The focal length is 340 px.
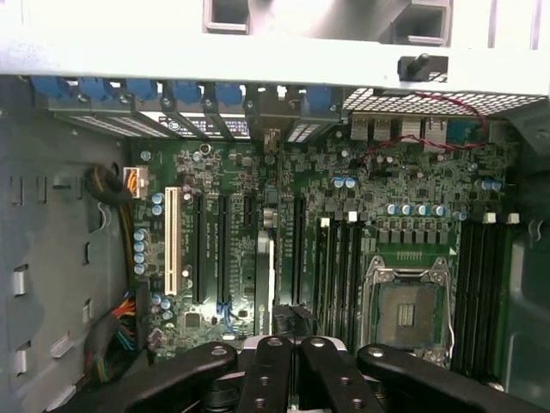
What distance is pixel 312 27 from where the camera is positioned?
28.3 cm

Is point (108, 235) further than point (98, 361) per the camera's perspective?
Yes

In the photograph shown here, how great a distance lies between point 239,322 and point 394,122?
20.5 centimetres

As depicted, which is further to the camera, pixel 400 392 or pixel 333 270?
pixel 333 270

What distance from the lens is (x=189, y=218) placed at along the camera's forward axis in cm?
27.7

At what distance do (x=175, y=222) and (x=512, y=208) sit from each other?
28.3 centimetres

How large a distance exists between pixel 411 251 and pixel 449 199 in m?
0.055

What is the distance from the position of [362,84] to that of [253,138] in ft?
0.474

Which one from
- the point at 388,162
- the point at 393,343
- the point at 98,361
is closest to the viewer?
the point at 98,361

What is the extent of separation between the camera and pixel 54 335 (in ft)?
0.611

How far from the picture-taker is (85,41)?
0.120 metres

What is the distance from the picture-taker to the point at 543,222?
261 millimetres

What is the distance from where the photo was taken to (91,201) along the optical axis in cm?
22.5

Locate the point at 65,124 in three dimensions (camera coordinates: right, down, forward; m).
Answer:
(-0.118, -0.049, 0.190)

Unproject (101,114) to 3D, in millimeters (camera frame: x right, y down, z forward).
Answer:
(-88, -49, 172)

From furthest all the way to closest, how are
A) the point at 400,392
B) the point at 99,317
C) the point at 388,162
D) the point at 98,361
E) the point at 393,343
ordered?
the point at 393,343 > the point at 388,162 > the point at 99,317 > the point at 98,361 > the point at 400,392

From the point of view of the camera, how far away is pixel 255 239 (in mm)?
282

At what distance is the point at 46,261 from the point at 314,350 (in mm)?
154

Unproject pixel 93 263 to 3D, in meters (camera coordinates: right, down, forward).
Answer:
(-0.123, 0.036, 0.228)

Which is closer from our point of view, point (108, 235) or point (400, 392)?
point (400, 392)

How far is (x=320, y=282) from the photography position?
284 millimetres

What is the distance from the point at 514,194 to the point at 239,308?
0.254 m

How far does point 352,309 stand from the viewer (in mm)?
288
